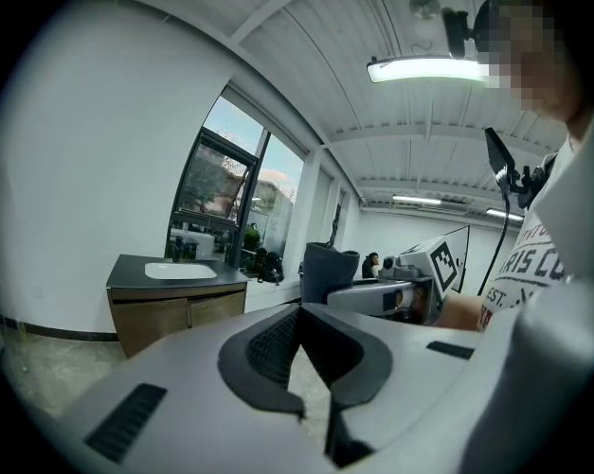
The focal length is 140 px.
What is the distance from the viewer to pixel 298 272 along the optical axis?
242.2 centimetres

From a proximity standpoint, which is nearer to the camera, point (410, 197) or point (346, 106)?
point (346, 106)

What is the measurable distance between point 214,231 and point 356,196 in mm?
3912

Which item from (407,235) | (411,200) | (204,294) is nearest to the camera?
(204,294)

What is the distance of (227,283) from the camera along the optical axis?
824mm

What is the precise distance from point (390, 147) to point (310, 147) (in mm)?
1448

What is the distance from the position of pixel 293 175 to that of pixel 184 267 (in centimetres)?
209.0

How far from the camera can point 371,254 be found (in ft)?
10.193

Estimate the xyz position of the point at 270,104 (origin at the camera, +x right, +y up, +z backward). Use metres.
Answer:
(-0.338, 1.664, -1.387)

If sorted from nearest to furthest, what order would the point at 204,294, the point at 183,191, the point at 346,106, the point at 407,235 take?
the point at 204,294
the point at 183,191
the point at 346,106
the point at 407,235

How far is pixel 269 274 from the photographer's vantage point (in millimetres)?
1943

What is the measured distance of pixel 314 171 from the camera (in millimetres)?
2285

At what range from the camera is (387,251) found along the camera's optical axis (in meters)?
3.737

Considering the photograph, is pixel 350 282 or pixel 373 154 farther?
pixel 373 154

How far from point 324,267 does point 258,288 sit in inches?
70.25

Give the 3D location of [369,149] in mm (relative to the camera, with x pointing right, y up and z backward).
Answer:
(1355, 1646, -2270)

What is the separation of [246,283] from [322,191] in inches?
100.69

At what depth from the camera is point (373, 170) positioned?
2.934m

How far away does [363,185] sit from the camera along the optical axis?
3475 mm

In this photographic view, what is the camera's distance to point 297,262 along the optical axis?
2.326 m

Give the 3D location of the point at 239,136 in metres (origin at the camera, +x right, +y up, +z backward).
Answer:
(-0.708, 1.224, -1.461)

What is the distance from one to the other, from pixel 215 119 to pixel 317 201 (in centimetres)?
220.7

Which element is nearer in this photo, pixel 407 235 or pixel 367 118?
pixel 367 118
